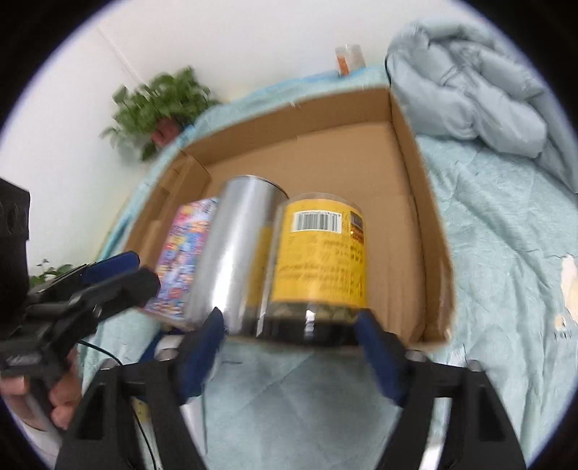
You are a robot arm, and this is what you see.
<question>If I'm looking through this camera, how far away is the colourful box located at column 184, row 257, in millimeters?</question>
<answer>~281 millimetres</answer>
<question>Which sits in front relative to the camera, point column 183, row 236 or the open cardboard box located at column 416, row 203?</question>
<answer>The open cardboard box located at column 416, row 203</answer>
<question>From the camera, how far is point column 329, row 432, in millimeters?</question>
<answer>~149 millimetres</answer>
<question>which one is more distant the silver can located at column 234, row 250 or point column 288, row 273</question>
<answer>The silver can located at column 234, row 250</answer>
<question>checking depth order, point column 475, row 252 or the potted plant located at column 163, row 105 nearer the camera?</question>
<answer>Point column 475, row 252</answer>
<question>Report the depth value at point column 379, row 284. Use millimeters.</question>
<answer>~198 millimetres</answer>
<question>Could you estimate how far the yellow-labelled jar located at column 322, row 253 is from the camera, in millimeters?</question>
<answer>~142 millimetres</answer>
